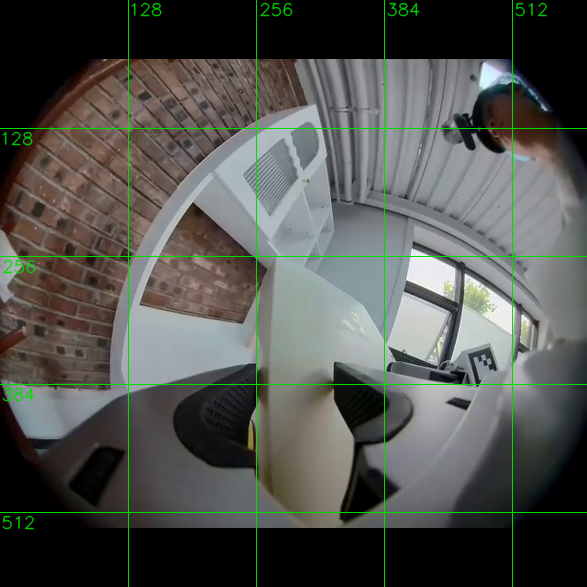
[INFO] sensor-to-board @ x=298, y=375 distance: 9.3 cm
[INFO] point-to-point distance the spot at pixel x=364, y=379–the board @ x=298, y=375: 4.7 cm
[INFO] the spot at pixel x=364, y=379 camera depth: 6.6 cm
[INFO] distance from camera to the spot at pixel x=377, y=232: 142.9 cm
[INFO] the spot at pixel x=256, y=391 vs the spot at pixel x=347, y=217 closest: the spot at pixel x=256, y=391
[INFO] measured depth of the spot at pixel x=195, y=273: 58.5 cm
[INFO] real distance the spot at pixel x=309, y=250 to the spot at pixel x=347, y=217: 113.7 cm
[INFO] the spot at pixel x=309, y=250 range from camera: 90.4 cm
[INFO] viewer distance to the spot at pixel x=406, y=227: 134.2 cm
